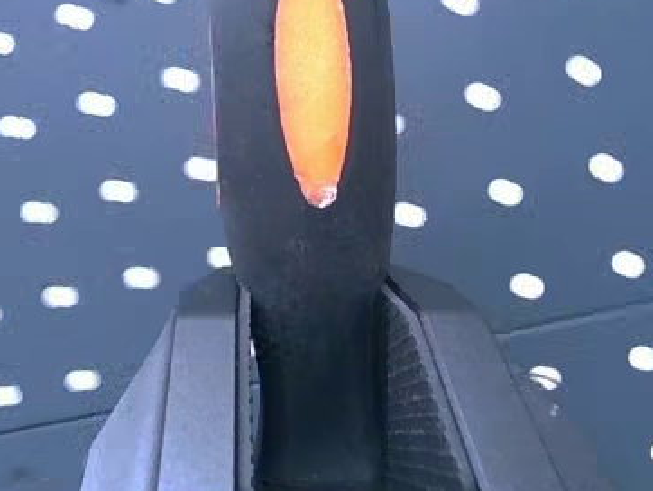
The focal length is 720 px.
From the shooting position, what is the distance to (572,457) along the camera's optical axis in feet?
0.221

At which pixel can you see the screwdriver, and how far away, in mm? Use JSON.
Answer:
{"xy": [294, 201], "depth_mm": 83}

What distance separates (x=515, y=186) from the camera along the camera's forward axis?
0.591 feet

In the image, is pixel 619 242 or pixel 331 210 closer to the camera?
pixel 331 210

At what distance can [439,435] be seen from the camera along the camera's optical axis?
0.228 feet

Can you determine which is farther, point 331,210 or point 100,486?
point 331,210

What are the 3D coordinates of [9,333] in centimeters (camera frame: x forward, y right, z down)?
(18.7, -8.7, 2.4)

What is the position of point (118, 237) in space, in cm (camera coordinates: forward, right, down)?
(18.3, -5.5, -0.2)

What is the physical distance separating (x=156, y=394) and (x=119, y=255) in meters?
0.122

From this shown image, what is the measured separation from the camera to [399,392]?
0.084m

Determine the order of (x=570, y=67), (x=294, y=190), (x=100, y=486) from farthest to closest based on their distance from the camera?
(x=570, y=67) → (x=294, y=190) → (x=100, y=486)

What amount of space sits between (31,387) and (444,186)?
0.403ft

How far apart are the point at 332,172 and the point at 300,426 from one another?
0.104 ft

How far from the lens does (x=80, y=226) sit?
0.600 ft

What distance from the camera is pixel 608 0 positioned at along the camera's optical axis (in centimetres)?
17.4

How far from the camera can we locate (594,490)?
65mm

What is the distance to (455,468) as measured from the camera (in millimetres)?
66

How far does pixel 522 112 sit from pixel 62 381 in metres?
0.139
